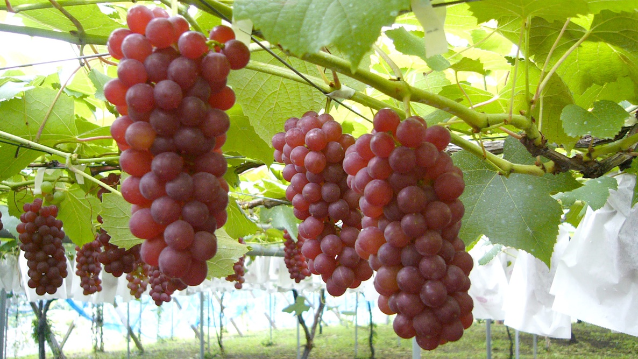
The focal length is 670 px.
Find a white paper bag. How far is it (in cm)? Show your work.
Position in the image: (536, 294)
Edges: (533, 332), (561, 225)
Span in pixels = sqrt((561 - 533)^2 + (332 - 225)^2) = 111 px
True span ≈ 20.8 cm
Distance from the camera = focal length * true span / span in pixels = 670 * 20.8 / 111 = 125.5 cm
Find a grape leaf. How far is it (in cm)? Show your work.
Position in the image: (511, 205)
Edges: (452, 157), (557, 234)
Span in pixels = sqrt((557 - 452)^2 + (234 - 157)^2) = 130 px
True span ≈ 12.6 cm
Distance from the camera = focal length * true span / span in pixels = 670 * 12.6 / 130 = 64.9 cm
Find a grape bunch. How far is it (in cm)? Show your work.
Position in the image: (172, 135)
Edges: (161, 9), (186, 283)
Span in pixels = sqrt((186 - 161)^2 + (283 - 9)^2) = 275 px
True span ≈ 18.4 cm
Distance from the camera = focal length * true span / span in pixels = 670 * 18.4 / 275 = 44.8 cm
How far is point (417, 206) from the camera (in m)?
0.50
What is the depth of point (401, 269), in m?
0.50
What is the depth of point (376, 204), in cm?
50.2
